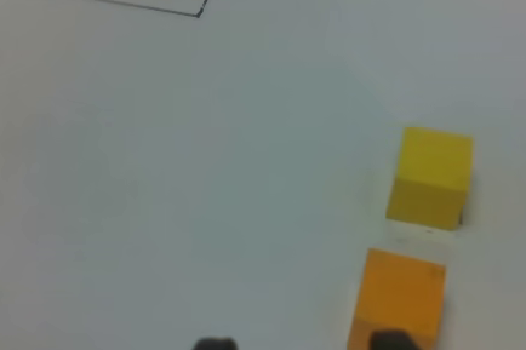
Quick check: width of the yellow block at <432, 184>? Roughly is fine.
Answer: roughly 4 centimeters
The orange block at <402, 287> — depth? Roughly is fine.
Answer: Maybe 36 centimeters.
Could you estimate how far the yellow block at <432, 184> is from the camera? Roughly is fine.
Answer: Estimated at 40 centimeters.
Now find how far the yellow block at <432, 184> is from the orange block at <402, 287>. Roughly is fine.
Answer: About 7 centimeters.
